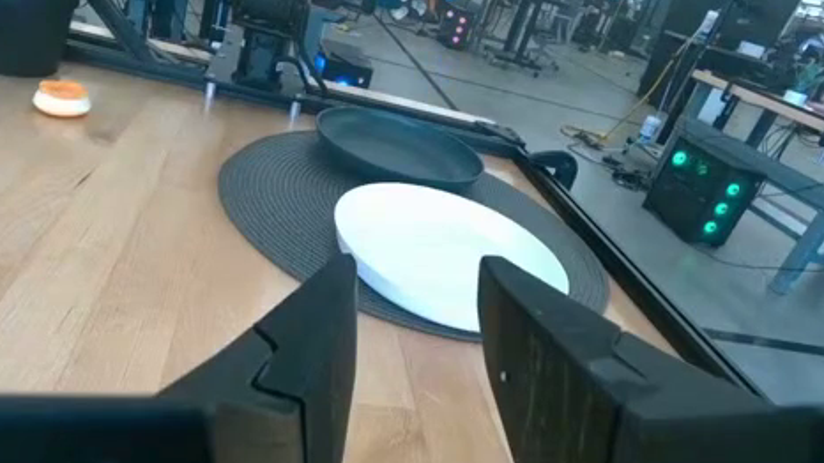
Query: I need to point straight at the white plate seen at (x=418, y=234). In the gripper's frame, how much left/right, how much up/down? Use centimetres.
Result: 3.8 cm right / 14.9 cm down
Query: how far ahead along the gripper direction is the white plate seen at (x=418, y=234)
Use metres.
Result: Approximately 0.364 m
